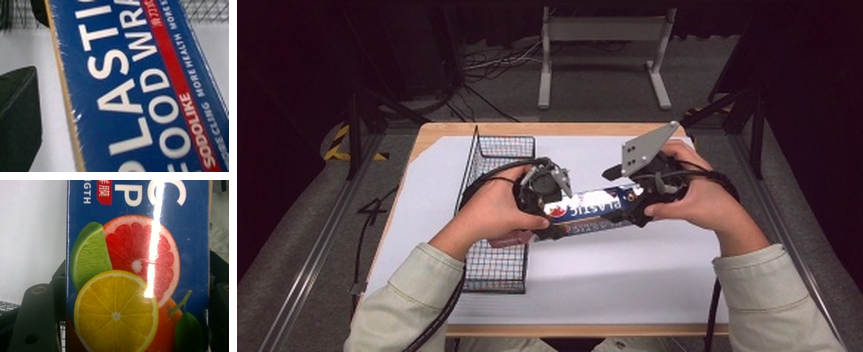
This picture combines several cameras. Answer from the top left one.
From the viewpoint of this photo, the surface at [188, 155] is 10.3 centimetres away.
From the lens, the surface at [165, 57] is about 11.7 centimetres away.
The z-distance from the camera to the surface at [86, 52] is 11.8 centimetres.
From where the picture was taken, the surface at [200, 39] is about 35.1 centimetres away.
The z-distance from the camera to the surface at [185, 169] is 10.2 centimetres.
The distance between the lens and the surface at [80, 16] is 12.4 centimetres.
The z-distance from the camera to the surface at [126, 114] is 10.9 centimetres.
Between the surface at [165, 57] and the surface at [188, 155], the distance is 3.5 centimetres.
